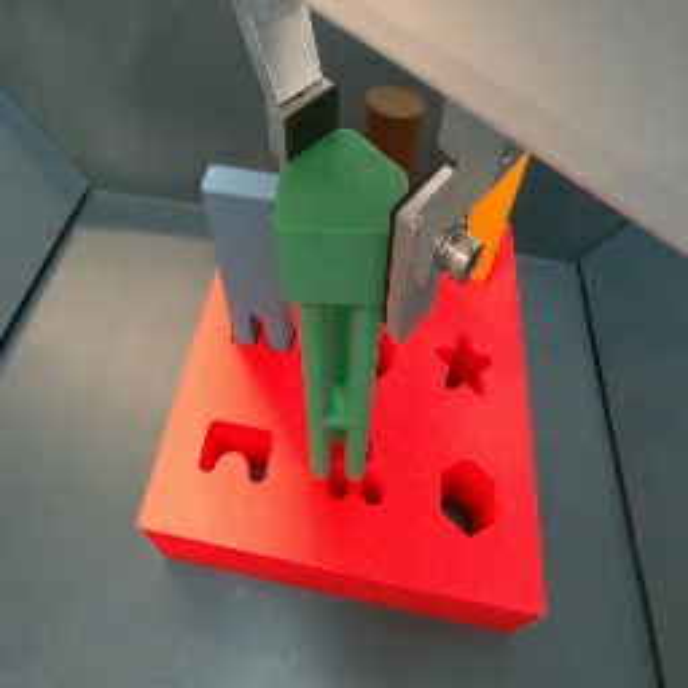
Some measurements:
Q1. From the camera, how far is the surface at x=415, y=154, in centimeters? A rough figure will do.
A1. About 26 cm

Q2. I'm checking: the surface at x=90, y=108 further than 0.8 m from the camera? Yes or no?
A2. No

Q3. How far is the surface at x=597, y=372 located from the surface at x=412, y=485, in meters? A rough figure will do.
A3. About 0.21 m

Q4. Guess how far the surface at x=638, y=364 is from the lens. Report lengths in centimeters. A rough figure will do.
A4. About 32 cm

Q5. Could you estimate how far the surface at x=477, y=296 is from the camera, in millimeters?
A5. About 315 mm

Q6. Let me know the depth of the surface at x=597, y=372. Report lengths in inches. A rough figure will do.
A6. About 14 in

